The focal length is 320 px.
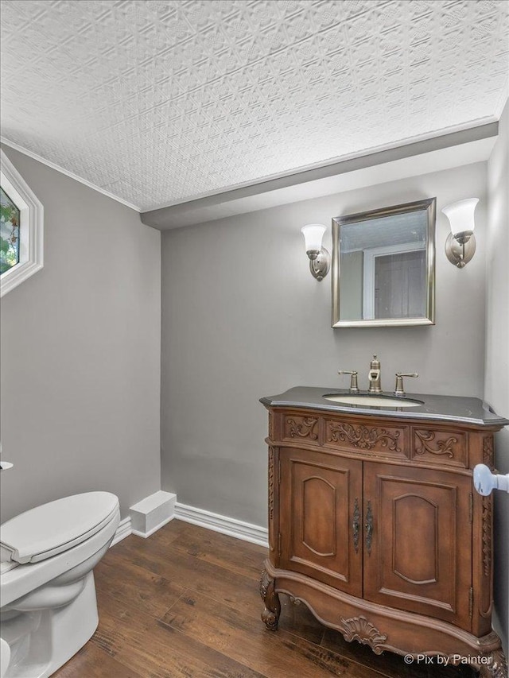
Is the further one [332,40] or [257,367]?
[257,367]

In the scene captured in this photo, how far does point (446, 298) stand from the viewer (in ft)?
4.94

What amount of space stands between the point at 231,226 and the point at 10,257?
1.18m

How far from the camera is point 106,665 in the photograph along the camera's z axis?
1179mm

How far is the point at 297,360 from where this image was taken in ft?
6.05

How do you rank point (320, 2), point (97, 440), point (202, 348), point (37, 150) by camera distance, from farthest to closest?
point (202, 348) > point (97, 440) > point (37, 150) > point (320, 2)

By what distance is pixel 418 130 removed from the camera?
1.33 meters

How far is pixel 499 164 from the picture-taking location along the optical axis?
122 centimetres

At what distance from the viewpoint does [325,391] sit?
1622 mm

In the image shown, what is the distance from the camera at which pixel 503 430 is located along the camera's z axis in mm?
1170

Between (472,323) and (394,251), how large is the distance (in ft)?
1.61

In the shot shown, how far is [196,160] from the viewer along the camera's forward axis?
154 centimetres

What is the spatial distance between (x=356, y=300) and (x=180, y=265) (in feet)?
4.02

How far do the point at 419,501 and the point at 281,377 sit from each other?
96 centimetres

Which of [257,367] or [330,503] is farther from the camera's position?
[257,367]

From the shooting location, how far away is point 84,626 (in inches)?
49.8

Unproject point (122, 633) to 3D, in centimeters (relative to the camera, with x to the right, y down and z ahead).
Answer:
(-54, 120, 131)

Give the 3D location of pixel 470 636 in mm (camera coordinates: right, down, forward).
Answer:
(679, 935, 1009)

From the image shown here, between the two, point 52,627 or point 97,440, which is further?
point 97,440

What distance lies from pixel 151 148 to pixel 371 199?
110 centimetres

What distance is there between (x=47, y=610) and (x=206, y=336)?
1459 mm

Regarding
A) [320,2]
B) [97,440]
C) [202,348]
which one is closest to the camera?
[320,2]

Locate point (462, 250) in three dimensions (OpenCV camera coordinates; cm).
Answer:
(93, -39, 143)
